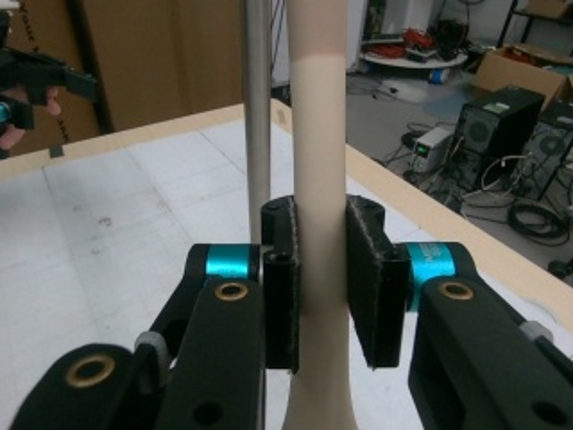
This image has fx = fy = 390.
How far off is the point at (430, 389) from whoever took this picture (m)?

Roughly 0.067 m from the viewpoint.

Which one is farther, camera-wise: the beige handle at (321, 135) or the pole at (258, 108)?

The pole, it's more distant.

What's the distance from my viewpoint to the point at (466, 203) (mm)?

Looks like 1725 mm.

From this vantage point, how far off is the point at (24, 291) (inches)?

Its depth is about 15.6 in.

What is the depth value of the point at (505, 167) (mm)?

Around 1735 mm.

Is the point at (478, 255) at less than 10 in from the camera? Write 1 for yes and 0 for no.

0

